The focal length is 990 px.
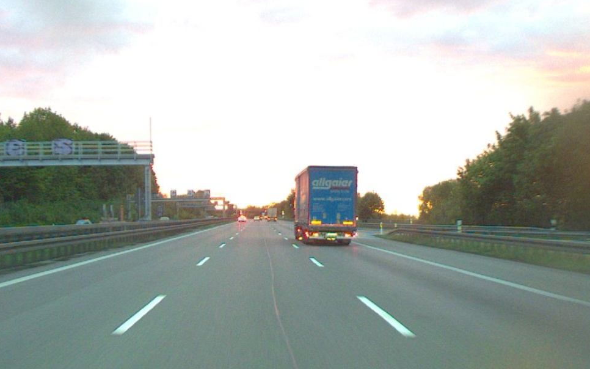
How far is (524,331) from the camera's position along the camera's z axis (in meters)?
13.4

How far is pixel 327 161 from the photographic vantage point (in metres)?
50.9

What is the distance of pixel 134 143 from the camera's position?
3044 inches

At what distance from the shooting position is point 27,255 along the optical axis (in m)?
31.1

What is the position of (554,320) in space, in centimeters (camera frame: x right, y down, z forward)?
(387, 194, 1476)

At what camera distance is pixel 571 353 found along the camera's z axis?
11.3m

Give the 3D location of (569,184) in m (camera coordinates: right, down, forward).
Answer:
(20.48, 0.01, 73.99)

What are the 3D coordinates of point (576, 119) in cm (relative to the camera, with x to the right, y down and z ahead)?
(2054, -450, 7254)

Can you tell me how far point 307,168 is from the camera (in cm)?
5088

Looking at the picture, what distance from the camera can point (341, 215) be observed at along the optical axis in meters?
50.8

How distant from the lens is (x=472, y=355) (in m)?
11.1

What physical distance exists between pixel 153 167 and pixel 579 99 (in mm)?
32466

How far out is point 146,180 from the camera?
76.6 meters
